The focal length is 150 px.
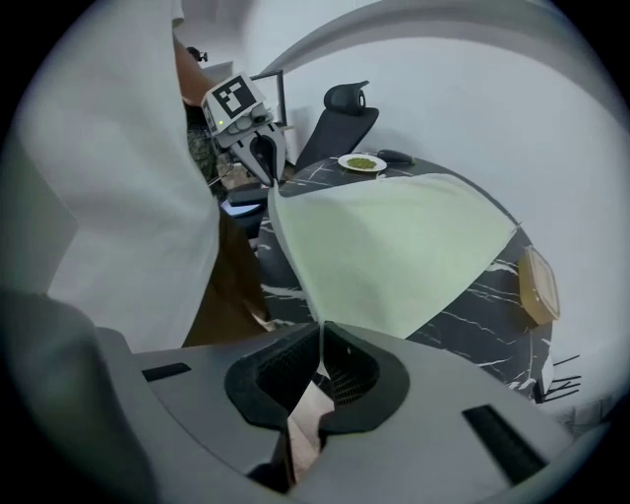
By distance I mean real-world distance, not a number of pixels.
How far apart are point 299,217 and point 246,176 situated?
2.573 meters

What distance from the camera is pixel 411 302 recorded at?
0.164m

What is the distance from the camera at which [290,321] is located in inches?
6.49

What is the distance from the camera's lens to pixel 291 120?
4.873 feet

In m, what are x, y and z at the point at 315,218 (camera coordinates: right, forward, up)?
(-0.008, 0.261, 0.058)

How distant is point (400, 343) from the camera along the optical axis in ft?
0.221

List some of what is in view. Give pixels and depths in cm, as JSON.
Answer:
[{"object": "towel", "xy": [394, 246], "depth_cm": 22.2}]

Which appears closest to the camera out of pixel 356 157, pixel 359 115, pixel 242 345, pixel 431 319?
pixel 242 345

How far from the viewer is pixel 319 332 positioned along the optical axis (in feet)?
0.330

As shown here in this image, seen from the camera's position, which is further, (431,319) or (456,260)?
(456,260)

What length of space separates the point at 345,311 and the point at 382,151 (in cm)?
55.1

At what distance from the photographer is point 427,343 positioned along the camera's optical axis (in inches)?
5.39

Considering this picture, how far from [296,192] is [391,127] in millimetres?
824

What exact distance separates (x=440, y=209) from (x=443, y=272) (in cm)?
18.2

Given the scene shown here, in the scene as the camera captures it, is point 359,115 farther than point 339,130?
No

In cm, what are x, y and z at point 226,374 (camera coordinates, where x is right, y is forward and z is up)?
(-3.5, 4.1, -4.7)

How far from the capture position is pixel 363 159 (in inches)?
17.41

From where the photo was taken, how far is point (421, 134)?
55.8cm
